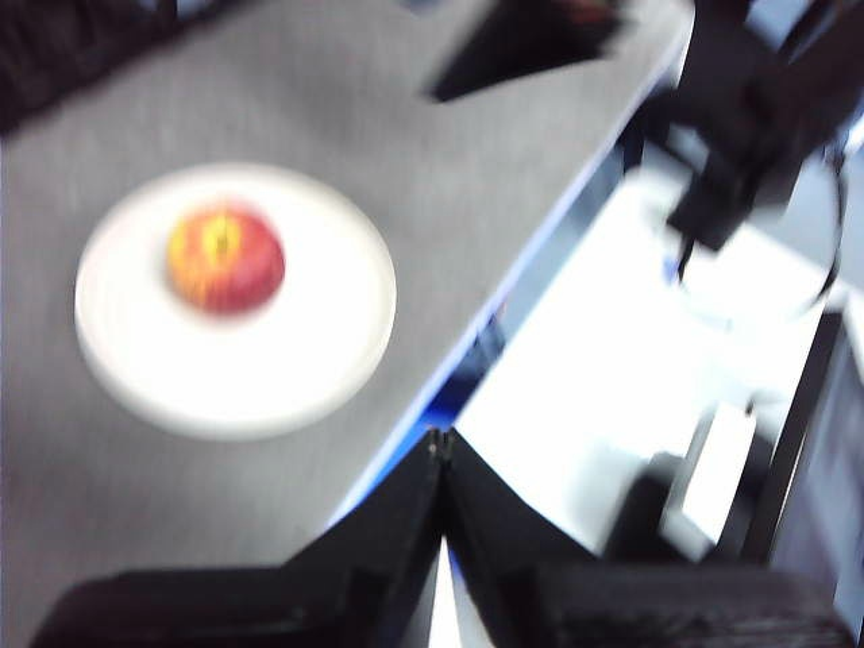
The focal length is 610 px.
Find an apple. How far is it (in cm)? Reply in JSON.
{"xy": [226, 259], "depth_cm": 40.8}
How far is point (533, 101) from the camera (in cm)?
61.8
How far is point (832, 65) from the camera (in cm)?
42.1
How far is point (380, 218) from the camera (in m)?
0.50
